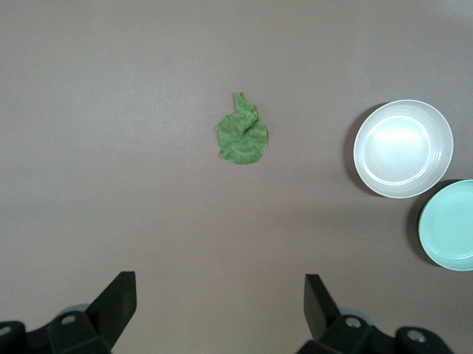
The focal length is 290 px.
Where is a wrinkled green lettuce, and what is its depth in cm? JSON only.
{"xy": [242, 133], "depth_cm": 58.3}
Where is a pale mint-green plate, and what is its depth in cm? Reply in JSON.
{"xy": [446, 223], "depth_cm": 60.6}
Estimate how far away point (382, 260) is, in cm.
62.7
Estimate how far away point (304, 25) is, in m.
0.56
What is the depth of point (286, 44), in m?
0.57
